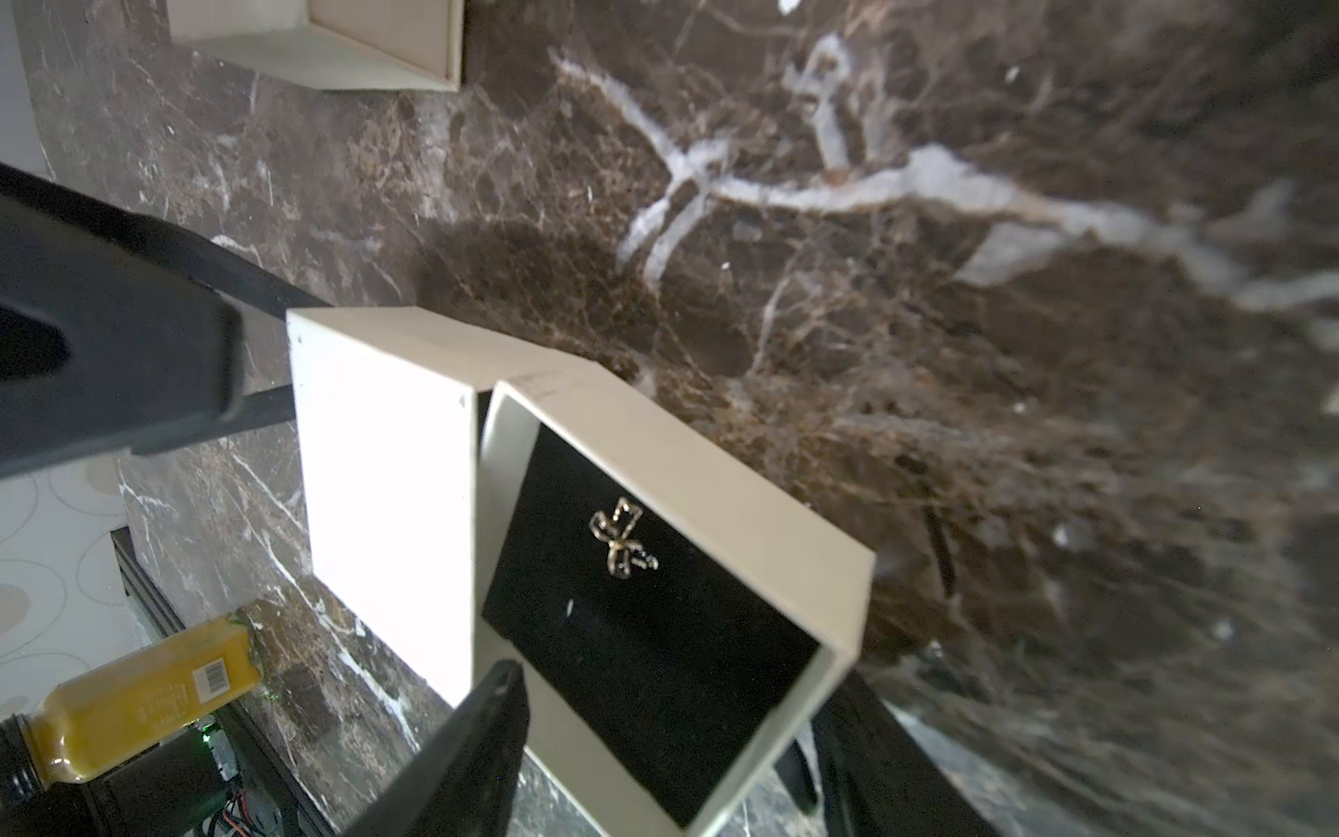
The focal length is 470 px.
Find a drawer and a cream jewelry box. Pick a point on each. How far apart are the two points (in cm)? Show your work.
Drawer: at (689, 452), depth ~ 10.0 cm
Cream jewelry box: at (384, 508), depth ~ 11.7 cm
Gap in the image plane ~ 7.7 cm
Depth gap = 11.7 - 10.0 = 1.7 cm
Total distance = sqrt(gap in the image plane**2 + depth gap**2) = sqrt(7.7**2 + 1.7**2) = 7.9 cm
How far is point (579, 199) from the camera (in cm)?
11.4
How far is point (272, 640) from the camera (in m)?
0.301
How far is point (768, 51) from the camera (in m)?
0.086
